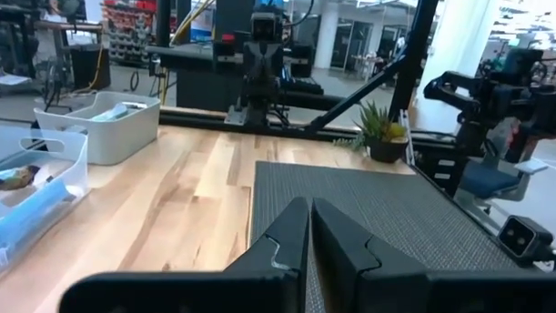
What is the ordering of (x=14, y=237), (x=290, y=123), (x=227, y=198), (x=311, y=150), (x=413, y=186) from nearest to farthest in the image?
(x=14, y=237) < (x=227, y=198) < (x=413, y=186) < (x=311, y=150) < (x=290, y=123)

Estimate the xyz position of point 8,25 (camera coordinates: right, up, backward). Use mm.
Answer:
(-2860, 1397, -3163)

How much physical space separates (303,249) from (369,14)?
3.76m

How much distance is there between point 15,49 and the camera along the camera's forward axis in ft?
10.76

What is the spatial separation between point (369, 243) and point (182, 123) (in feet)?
1.99

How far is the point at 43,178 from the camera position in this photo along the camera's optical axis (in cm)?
39.2

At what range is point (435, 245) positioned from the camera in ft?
1.18

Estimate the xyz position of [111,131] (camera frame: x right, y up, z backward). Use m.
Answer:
(-0.261, 0.039, -0.463)

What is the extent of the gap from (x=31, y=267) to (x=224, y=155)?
11.77 inches

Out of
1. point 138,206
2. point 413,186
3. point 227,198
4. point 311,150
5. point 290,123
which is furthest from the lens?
point 290,123

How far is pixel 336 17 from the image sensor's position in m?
3.38

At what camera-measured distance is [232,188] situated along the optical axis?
0.42 meters

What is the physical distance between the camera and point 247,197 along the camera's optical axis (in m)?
0.41

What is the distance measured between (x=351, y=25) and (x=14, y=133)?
3.52 m

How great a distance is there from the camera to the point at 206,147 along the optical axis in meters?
0.53

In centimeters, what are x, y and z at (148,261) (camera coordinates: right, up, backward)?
(-12.6, -10.2, -28.7)

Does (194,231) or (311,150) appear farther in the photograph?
(311,150)

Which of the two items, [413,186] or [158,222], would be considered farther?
[413,186]

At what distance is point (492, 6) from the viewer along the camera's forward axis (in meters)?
2.80

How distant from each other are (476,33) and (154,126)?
11.400 ft

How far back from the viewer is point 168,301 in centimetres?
3.6

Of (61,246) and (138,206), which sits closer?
(61,246)
